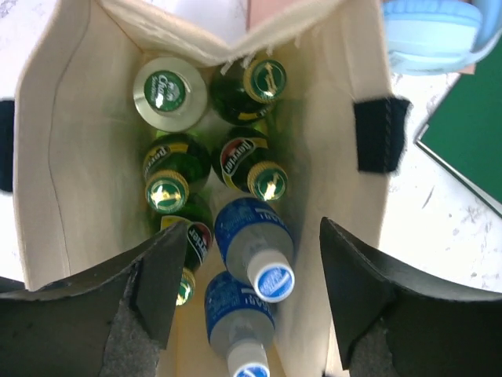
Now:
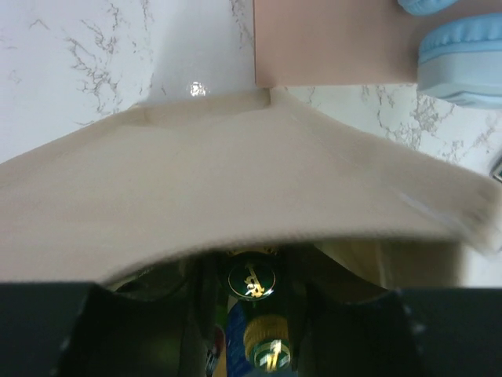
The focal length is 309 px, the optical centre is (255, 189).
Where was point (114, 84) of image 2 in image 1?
hidden
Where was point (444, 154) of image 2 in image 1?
hidden
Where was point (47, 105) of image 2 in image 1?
hidden
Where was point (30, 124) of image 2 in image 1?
hidden
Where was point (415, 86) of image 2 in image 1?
hidden
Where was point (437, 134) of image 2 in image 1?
hidden
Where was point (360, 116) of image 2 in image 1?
hidden
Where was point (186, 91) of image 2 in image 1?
hidden
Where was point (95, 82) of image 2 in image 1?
hidden
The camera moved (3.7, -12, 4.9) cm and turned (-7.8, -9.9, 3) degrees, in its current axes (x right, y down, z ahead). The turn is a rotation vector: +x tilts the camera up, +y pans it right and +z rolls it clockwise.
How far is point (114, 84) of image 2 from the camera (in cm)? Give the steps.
In image 1: hidden, so can't triangulate
Depth by eye: about 28.2 cm
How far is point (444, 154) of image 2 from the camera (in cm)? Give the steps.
In image 1: hidden, so can't triangulate
Depth by eye: about 31.9 cm
